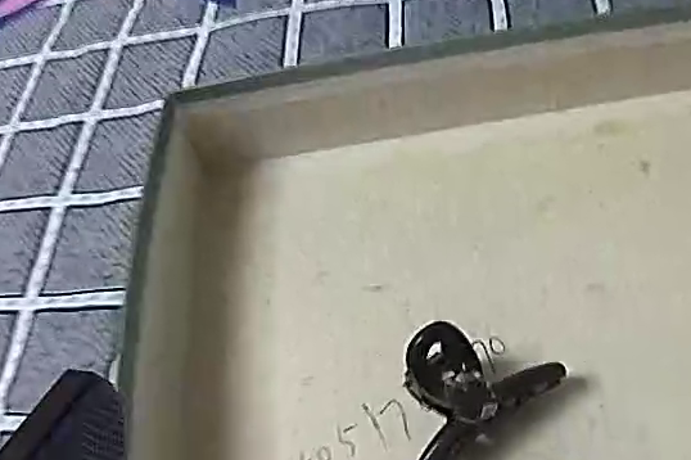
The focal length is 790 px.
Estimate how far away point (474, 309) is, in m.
0.205
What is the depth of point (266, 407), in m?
0.191
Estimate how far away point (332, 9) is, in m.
0.307
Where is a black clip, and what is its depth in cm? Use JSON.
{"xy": [445, 370], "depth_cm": 17.4}
